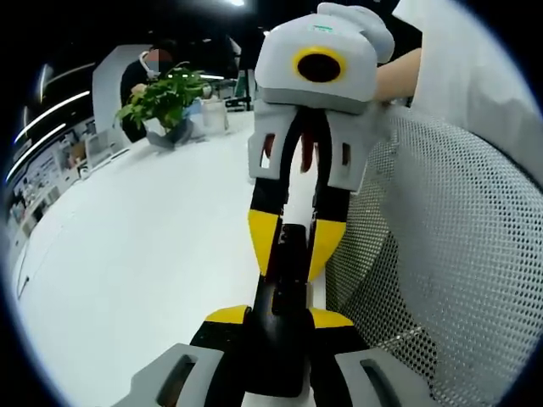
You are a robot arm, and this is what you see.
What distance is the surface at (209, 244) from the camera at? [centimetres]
approximately 17.8 cm
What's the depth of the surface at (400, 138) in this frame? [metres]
approximately 0.151 m
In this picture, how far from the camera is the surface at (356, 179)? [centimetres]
approximately 11.2 cm
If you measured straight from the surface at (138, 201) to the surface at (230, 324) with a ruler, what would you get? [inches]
approximately 11.8 in
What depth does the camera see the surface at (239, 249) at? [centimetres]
approximately 17.5 cm
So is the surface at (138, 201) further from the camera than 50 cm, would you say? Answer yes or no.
no
